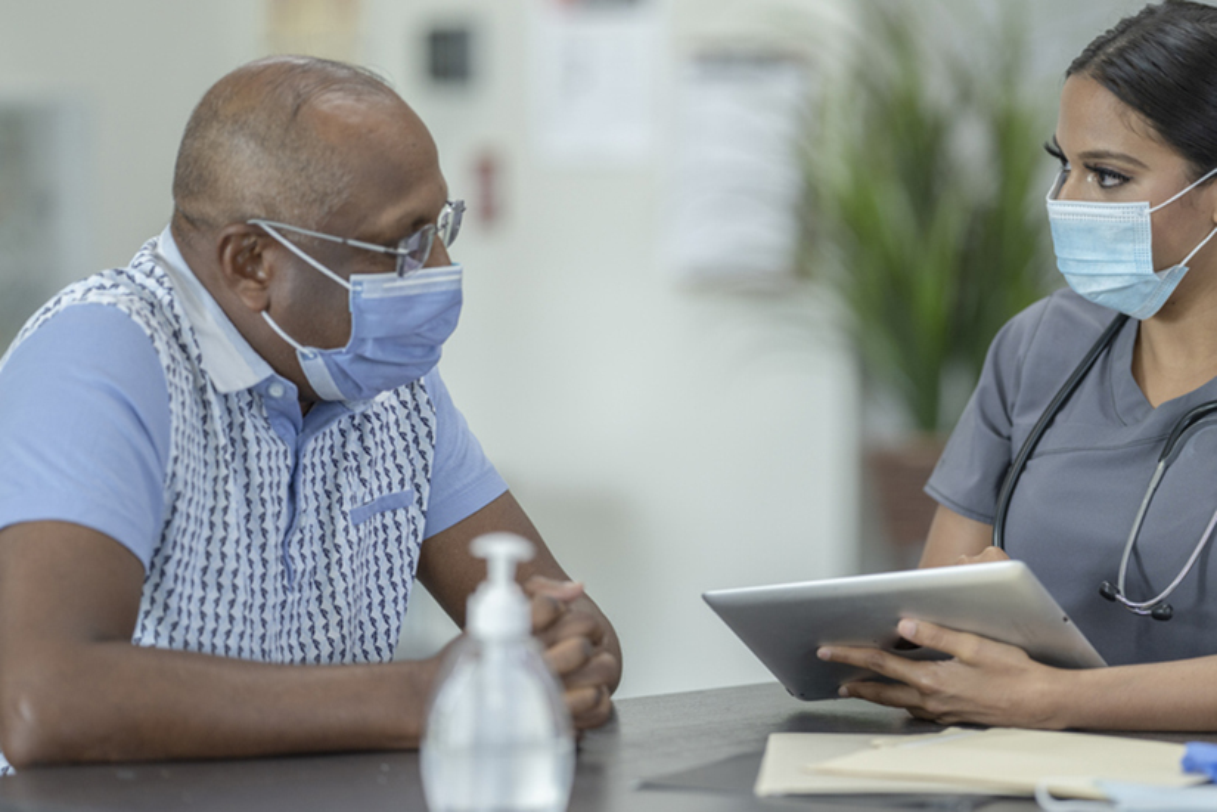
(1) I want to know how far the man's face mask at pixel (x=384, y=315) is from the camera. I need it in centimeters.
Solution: 155.0 centimeters.
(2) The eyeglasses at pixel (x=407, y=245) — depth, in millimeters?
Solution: 1545 millimeters.
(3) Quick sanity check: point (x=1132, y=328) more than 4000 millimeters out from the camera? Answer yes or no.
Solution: No.
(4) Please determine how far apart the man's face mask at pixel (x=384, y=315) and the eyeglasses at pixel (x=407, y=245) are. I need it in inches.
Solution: 2.1 inches.
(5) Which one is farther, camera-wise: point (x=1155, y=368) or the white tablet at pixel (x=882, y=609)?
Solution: Point (x=1155, y=368).
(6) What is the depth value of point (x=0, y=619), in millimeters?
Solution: 1347 millimeters.
